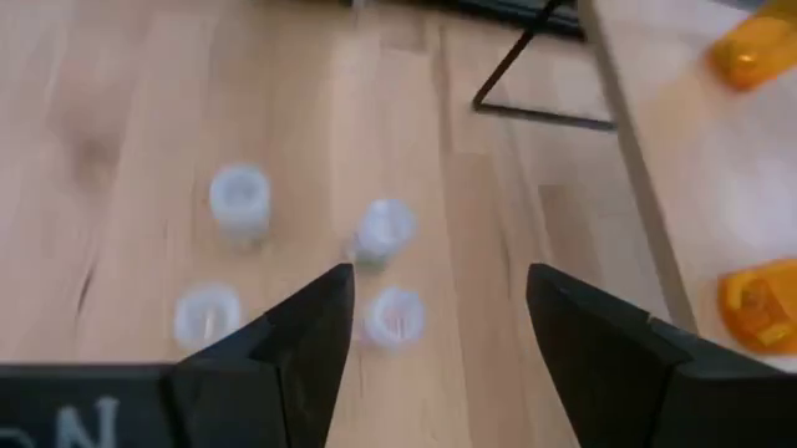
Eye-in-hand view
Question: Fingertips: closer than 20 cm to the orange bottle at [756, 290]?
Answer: Yes

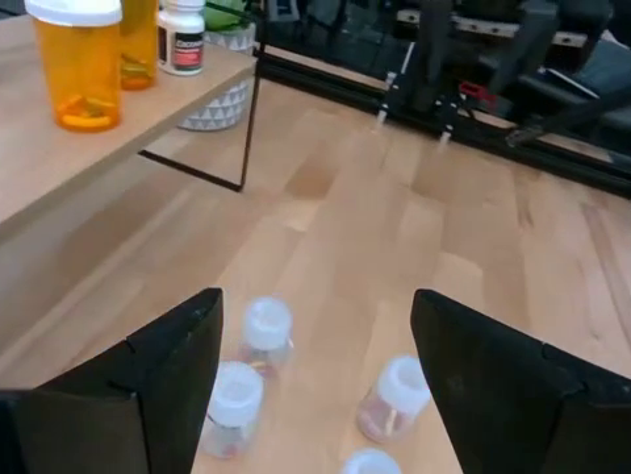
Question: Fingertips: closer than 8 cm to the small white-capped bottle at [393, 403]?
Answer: No

